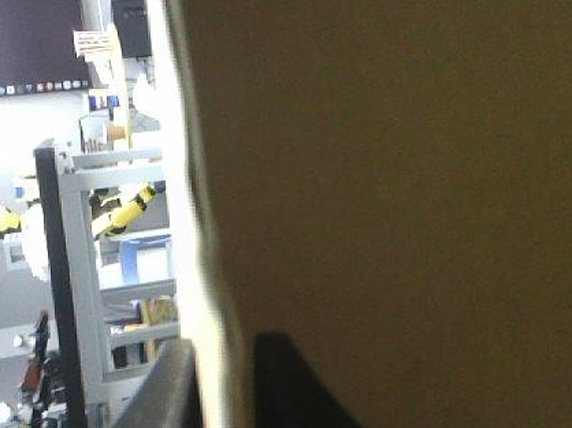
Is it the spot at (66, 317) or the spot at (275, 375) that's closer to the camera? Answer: The spot at (275, 375).
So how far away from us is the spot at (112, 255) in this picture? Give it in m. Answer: 4.93 m.
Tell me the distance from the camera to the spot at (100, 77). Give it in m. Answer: 4.98 m.
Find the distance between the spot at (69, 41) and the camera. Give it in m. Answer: 5.15 m.
